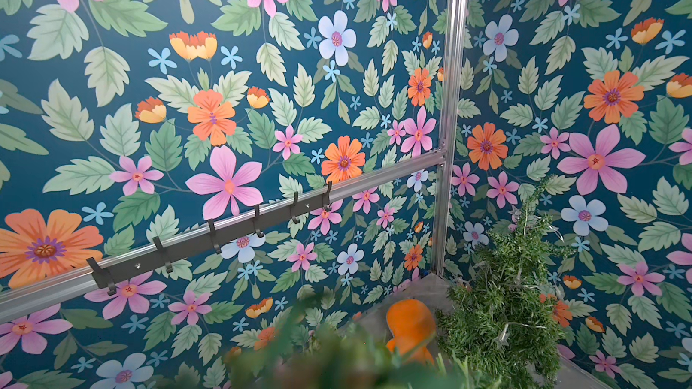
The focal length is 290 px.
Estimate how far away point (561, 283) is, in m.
0.72
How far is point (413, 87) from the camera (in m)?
0.72
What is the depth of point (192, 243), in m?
0.49
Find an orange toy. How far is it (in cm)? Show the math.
Pixel: (408, 318)
Edges: (389, 329), (434, 332)
Size in pixels = √((434 - 389)² + (332 - 329)²) = 45 px
Actual size ≈ 11.4 cm
Distance = focal length × actual size / size in pixels = 290 × 11.4 / 45 = 73.5 cm
